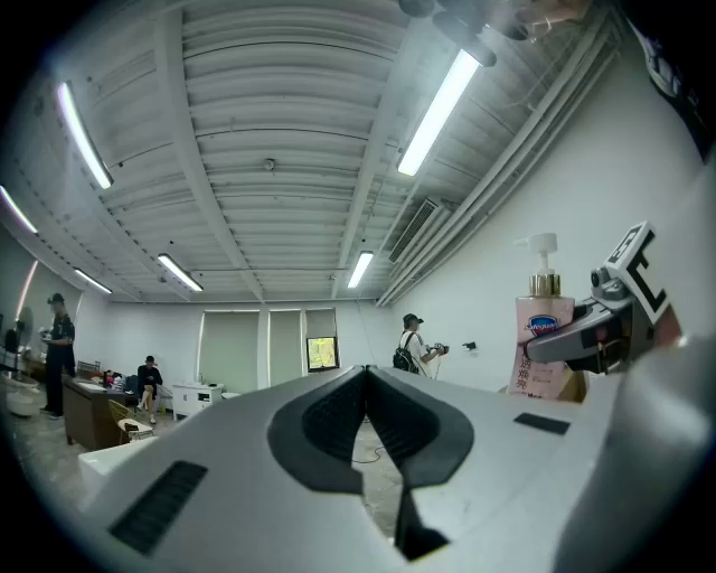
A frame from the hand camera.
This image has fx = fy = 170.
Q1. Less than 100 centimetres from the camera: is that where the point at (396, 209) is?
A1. nope

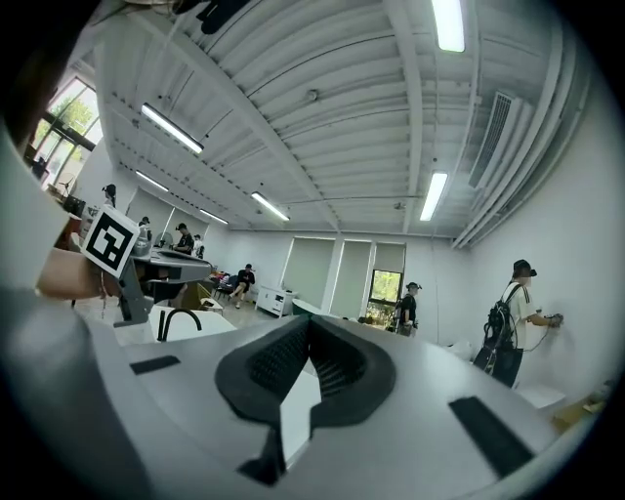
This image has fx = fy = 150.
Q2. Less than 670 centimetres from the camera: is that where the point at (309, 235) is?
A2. yep

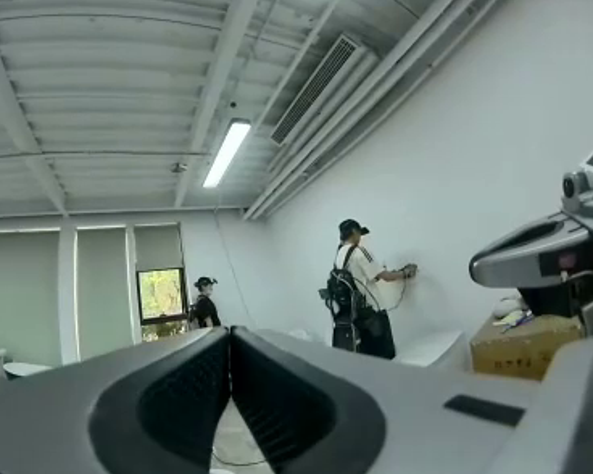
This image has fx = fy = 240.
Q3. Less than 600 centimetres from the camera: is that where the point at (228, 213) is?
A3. yep

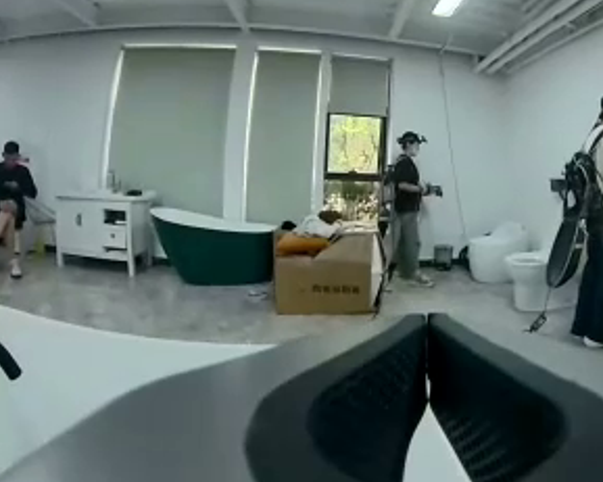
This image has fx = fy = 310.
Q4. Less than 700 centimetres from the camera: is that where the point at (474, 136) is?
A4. yep

